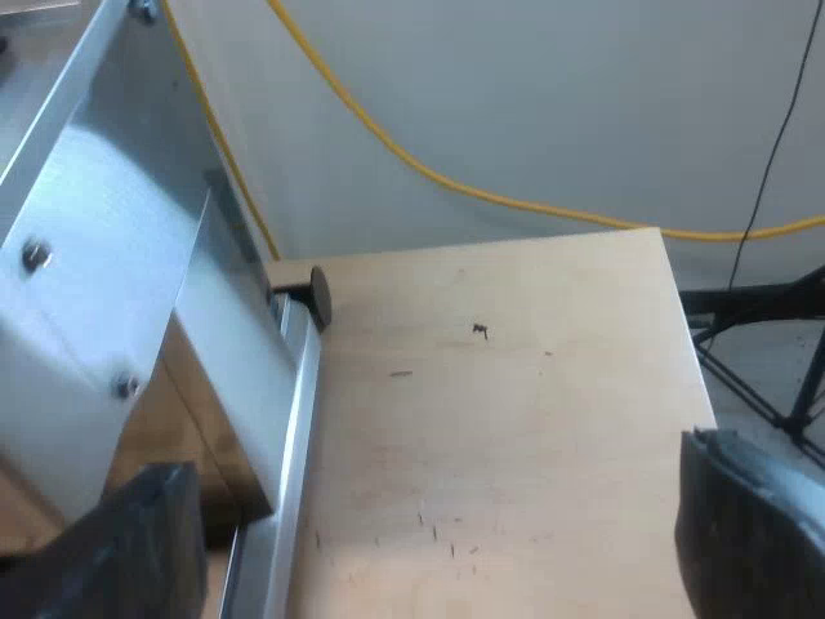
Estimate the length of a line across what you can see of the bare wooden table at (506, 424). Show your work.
Physical size ~ 28.1 cm
Edge pixels: (319, 424), (713, 424)
Size in pixels = 713 - 319 = 394 px
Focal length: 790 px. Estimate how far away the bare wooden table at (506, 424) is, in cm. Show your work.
Depth = focal length * physical size / size in pixels = 790 * 28.1 / 394 = 56.3 cm
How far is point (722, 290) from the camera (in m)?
1.264
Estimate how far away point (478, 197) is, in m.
1.127
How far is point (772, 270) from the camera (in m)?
1.222
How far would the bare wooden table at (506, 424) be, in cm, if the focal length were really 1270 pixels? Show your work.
Depth = focal length * physical size / size in pixels = 1270 * 28.1 / 394 = 90.6 cm
